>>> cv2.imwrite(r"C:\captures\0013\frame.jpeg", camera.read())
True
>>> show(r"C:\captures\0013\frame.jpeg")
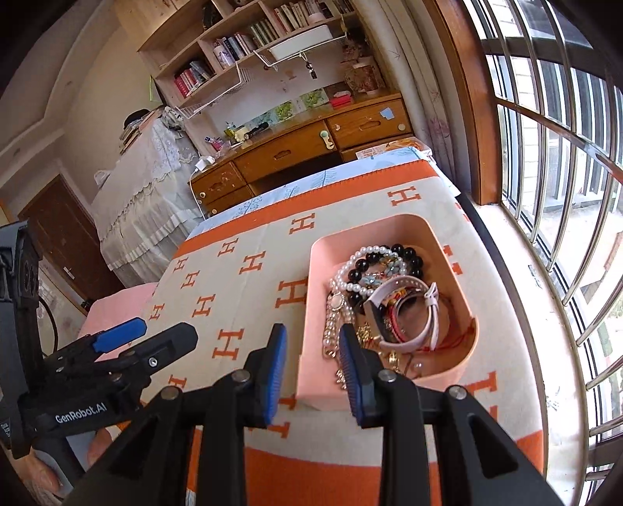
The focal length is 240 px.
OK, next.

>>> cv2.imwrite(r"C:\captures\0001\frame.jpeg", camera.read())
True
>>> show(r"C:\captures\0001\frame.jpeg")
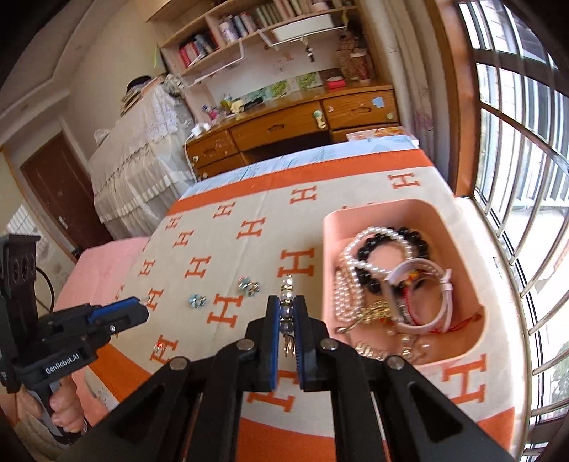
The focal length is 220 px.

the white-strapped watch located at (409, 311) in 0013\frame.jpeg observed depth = 8.1 inches.
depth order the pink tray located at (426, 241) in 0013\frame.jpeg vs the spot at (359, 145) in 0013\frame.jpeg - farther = The spot at (359, 145) in 0013\frame.jpeg.
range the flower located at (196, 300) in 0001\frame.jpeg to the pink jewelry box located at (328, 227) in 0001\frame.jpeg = 7.9 inches.
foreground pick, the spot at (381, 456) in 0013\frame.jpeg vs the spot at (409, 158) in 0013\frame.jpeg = The spot at (381, 456) in 0013\frame.jpeg.
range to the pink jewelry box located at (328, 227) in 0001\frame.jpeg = 9.3 inches.
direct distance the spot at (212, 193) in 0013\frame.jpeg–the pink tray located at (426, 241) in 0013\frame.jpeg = 48.7 inches.
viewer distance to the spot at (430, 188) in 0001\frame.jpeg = 10.7 inches.
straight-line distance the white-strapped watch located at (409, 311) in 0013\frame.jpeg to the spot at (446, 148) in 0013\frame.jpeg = 36.9 inches.
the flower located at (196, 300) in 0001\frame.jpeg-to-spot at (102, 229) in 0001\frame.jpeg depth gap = 63.5 inches.
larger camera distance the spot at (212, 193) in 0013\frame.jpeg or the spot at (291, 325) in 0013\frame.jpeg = The spot at (212, 193) in 0013\frame.jpeg.
